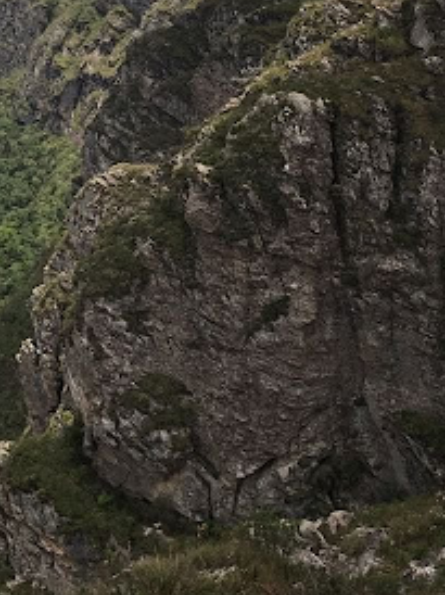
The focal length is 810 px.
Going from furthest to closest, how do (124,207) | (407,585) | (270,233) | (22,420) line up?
1. (22,420)
2. (124,207)
3. (270,233)
4. (407,585)

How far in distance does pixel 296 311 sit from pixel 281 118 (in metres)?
9.58

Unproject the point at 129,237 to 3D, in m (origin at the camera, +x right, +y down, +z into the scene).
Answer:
(-4.87, -3.19, 42.77)

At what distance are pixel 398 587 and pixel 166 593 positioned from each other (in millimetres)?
5188

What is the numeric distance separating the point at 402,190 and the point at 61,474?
72.4 ft

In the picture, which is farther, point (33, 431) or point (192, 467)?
point (33, 431)

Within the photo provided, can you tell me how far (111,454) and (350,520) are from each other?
54.0 feet

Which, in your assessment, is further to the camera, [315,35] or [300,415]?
[315,35]

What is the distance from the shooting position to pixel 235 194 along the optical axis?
39493 mm

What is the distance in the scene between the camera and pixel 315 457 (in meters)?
39.9

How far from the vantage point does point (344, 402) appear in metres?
40.5

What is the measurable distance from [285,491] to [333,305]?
9302 millimetres

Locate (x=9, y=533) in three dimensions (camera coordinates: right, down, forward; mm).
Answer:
(-10409, 11526, 41255)

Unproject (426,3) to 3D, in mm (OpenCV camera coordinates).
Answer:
(11018, -15900, 42219)

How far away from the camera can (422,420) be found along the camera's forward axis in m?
38.4

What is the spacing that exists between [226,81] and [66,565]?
53328 mm

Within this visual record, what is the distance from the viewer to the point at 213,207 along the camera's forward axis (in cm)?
3978

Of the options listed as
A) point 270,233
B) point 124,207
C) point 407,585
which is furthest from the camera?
point 124,207

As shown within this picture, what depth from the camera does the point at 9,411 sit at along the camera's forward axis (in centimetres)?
7527

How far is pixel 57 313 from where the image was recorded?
51.0 m

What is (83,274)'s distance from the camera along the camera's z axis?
4423cm

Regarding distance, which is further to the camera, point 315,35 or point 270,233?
point 315,35

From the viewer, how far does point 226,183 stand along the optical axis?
39.7 meters
